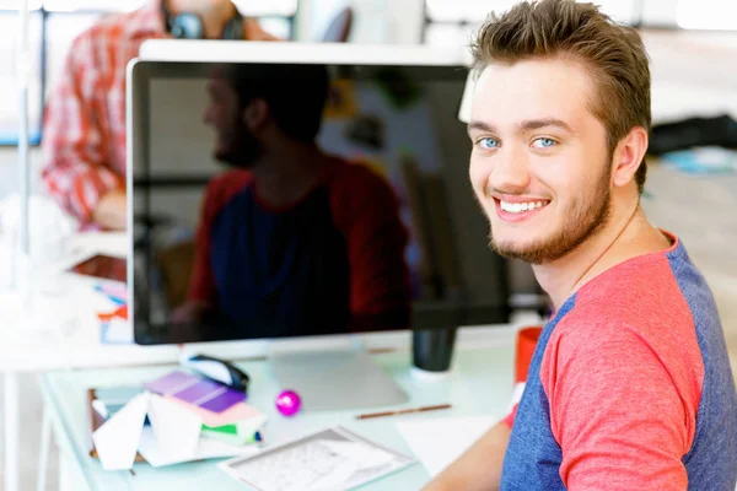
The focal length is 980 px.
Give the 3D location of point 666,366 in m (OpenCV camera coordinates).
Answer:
(0.27, 0.11, 0.90)

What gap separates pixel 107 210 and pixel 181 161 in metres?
1.12

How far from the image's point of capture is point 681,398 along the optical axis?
90 cm

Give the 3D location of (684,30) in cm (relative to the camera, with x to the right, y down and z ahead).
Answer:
(337, -230, 1050)

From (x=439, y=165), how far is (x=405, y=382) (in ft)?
1.22

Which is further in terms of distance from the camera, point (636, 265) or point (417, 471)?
point (417, 471)

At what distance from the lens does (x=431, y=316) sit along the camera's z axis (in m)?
1.59

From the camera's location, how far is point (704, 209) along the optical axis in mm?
5902

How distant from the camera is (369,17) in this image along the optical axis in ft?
14.9

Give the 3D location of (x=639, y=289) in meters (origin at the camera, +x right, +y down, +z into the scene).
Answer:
(0.27, 0.04, 0.98)

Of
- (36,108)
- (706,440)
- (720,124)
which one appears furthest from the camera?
(720,124)

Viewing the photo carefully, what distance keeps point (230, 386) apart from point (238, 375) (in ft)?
0.09

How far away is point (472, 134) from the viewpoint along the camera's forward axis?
113cm

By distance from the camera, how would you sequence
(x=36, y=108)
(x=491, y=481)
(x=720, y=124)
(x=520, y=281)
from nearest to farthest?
(x=491, y=481)
(x=520, y=281)
(x=36, y=108)
(x=720, y=124)

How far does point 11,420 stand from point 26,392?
157 centimetres

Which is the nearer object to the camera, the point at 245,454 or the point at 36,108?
the point at 245,454

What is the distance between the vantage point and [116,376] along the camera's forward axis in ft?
5.23

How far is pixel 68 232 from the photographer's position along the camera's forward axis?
200cm

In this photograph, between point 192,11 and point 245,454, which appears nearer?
point 245,454

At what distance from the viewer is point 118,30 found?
9.43ft

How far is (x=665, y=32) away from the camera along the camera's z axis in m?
10.3

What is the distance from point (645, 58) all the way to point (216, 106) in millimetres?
619

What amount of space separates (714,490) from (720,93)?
8.41 metres
